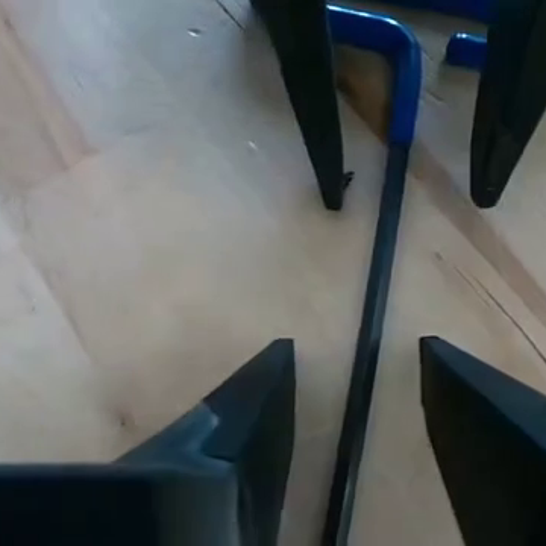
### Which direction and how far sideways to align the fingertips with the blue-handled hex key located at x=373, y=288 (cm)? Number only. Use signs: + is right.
0.4

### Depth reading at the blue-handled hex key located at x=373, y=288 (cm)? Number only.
11.7

